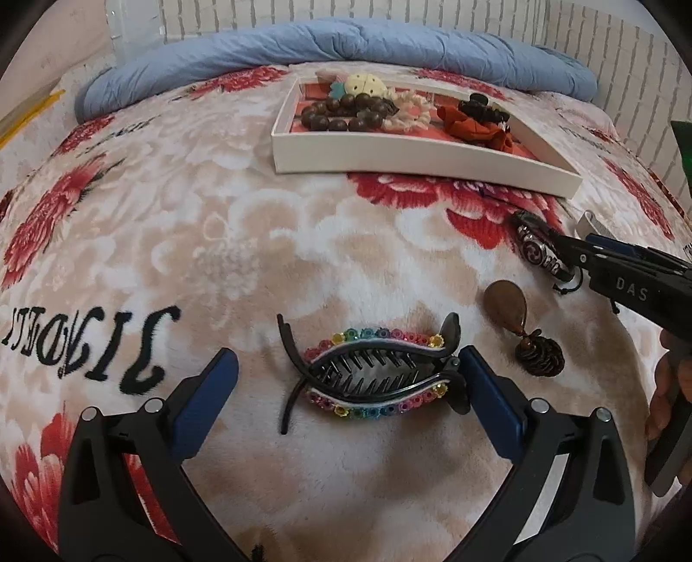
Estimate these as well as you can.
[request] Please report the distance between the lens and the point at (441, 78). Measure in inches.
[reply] 21.0 in
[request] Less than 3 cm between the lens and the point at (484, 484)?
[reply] No
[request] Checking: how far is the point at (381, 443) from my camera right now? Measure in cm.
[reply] 9.7 cm
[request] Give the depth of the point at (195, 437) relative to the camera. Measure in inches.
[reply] 2.6 in
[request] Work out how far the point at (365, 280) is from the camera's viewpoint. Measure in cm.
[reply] 14.8 cm
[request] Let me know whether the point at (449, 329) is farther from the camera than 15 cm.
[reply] No
